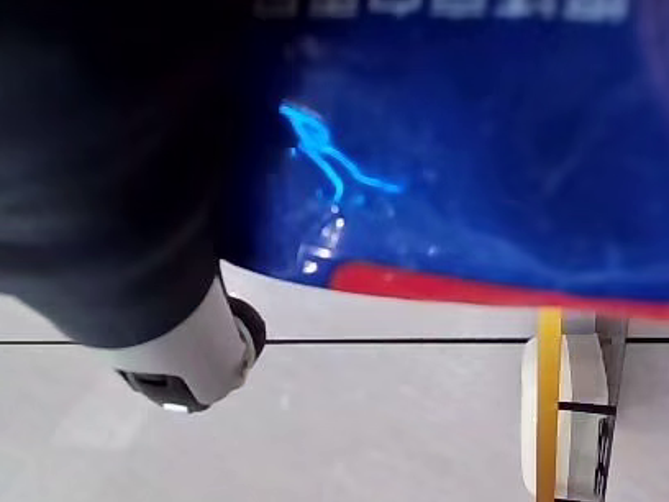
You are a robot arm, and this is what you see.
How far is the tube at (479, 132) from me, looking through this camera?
about 0.080m
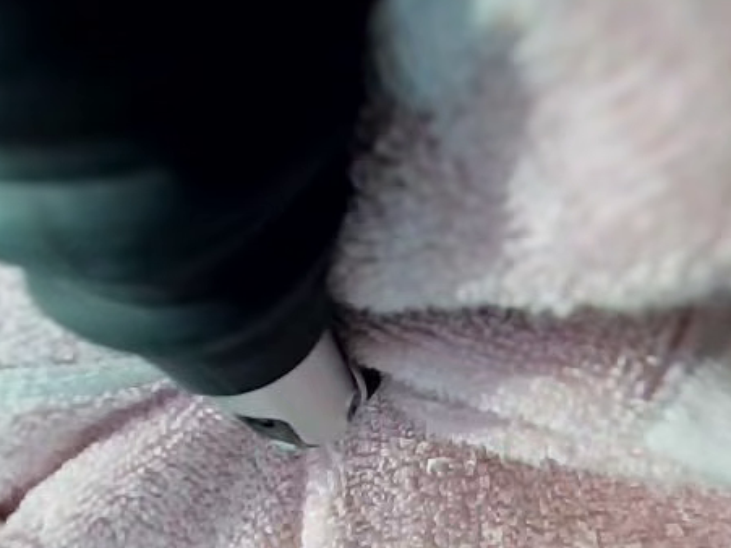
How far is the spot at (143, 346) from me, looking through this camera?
about 0.077m
